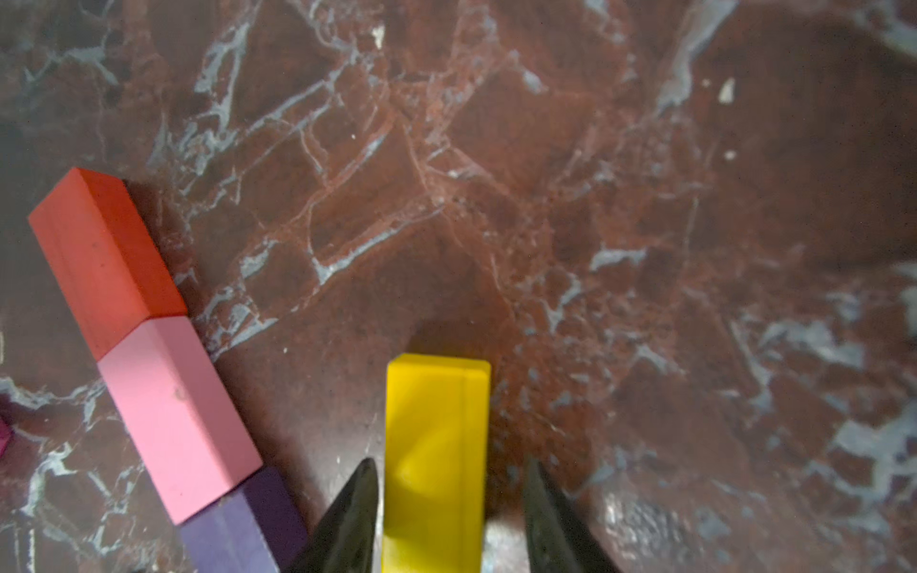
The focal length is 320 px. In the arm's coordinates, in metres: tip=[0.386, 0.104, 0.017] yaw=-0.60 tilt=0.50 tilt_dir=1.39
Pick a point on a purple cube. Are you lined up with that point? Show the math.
Purple cube: at (238, 532)
Where the gripper would land: (449, 471)
Offset right in the picture ≈ -0.068 m
Offset up in the picture ≈ -0.023 m
Picture right, in the arm's axes = (cos(yaw), sin(yaw)) = (cos(-0.60), sin(-0.60)) = (0.825, -0.565)
Picture up, in the arm's axes = (-sin(yaw), cos(yaw)) = (0.565, 0.825)
Move = offset right * picture right + offset up * picture up = -0.068 * (0.825, -0.565) + (-0.023) * (0.565, 0.825) = (-0.069, 0.019) m
Target = tip + move = (0.386, 0.104) + (-0.069, 0.019) = (0.317, 0.123) m
Distance to move = sqrt((-0.069)^2 + 0.019^2) = 0.072 m
Lined up (within 0.02 m)? 0.072 >= 0.02, so no
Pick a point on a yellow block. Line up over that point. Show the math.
Yellow block: at (436, 456)
Where the gripper would land: (449, 471)
Offset right in the picture ≈ -0.002 m
Offset up in the picture ≈ 0.007 m
Picture right, in the arm's axes = (cos(yaw), sin(yaw)) = (cos(-0.60), sin(-0.60)) = (0.825, -0.565)
Picture up, in the arm's axes = (-sin(yaw), cos(yaw)) = (0.565, 0.825)
Move = offset right * picture right + offset up * picture up = -0.002 * (0.825, -0.565) + 0.007 * (0.565, 0.825) = (0.002, 0.007) m
Target = tip + move = (0.386, 0.104) + (0.002, 0.007) = (0.388, 0.111) m
Distance to move = sqrt(0.002^2 + 0.007^2) = 0.007 m
Lined up already (within 0.02 m)? 0.007 < 0.02, so yes
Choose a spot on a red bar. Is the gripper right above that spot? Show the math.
Red bar: at (106, 258)
Where the gripper would land: (449, 471)
Offset right in the picture ≈ -0.120 m
Offset up in the picture ≈ 0.060 m
Picture right, in the arm's axes = (cos(yaw), sin(yaw)) = (cos(-0.60), sin(-0.60)) = (0.825, -0.565)
Picture up, in the arm's axes = (-sin(yaw), cos(yaw)) = (0.565, 0.825)
Move = offset right * picture right + offset up * picture up = -0.120 * (0.825, -0.565) + 0.060 * (0.565, 0.825) = (-0.065, 0.117) m
Target = tip + move = (0.386, 0.104) + (-0.065, 0.117) = (0.321, 0.221) m
Distance to move = sqrt((-0.065)^2 + 0.117^2) = 0.134 m
Lined up (within 0.02 m)? 0.134 >= 0.02, so no
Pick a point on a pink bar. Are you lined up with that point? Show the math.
Pink bar: at (178, 416)
Where the gripper would land: (449, 471)
Offset right in the picture ≈ -0.091 m
Offset up in the picture ≈ 0.011 m
Picture right, in the arm's axes = (cos(yaw), sin(yaw)) = (cos(-0.60), sin(-0.60)) = (0.825, -0.565)
Picture up, in the arm's axes = (-sin(yaw), cos(yaw)) = (0.565, 0.825)
Move = offset right * picture right + offset up * picture up = -0.091 * (0.825, -0.565) + 0.011 * (0.565, 0.825) = (-0.069, 0.060) m
Target = tip + move = (0.386, 0.104) + (-0.069, 0.060) = (0.317, 0.164) m
Distance to move = sqrt((-0.069)^2 + 0.060^2) = 0.091 m
Lined up (within 0.02 m)? 0.091 >= 0.02, so no
